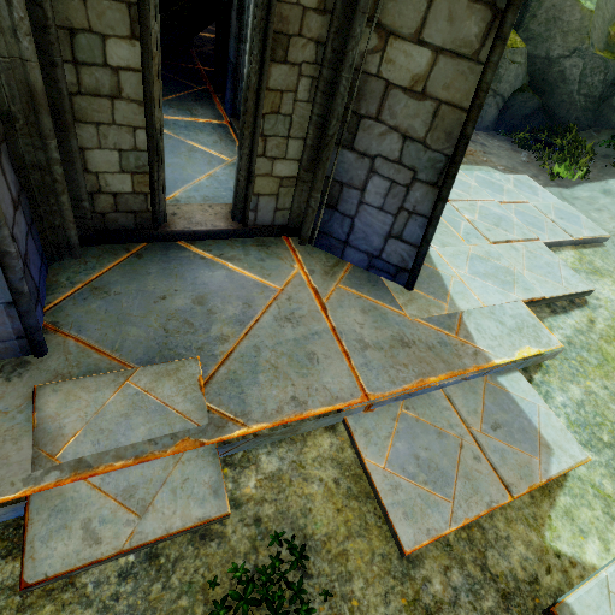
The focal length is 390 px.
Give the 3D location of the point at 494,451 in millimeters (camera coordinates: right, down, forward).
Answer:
(1666, 1271, 3404)

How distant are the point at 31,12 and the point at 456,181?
21.3 ft

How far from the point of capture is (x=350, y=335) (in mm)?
3822

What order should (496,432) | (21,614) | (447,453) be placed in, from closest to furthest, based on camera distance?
(21,614)
(447,453)
(496,432)

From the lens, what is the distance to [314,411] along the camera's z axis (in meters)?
3.19

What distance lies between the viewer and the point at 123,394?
294 centimetres

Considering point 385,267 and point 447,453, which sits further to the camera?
point 385,267

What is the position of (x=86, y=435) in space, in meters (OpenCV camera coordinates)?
(-1.46, 0.84, 2.73)

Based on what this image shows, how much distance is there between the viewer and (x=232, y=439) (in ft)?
10.3

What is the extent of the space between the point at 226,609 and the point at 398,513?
1.28 metres

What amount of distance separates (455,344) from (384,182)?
1862mm

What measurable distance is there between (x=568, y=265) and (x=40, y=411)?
7215 millimetres

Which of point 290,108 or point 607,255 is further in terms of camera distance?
point 607,255

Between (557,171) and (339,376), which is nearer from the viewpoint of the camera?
(339,376)

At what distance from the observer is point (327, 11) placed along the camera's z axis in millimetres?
3049

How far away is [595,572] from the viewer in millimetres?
2967

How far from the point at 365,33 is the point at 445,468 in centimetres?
371

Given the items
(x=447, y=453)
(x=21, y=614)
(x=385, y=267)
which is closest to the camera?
(x=21, y=614)

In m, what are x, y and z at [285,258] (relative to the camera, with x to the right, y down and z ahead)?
(-0.23, -0.58, 4.42)

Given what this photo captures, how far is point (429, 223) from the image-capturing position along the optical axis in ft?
12.7

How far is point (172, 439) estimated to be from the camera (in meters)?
2.82

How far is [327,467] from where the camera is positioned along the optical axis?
10.3ft

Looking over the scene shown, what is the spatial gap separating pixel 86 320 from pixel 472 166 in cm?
819
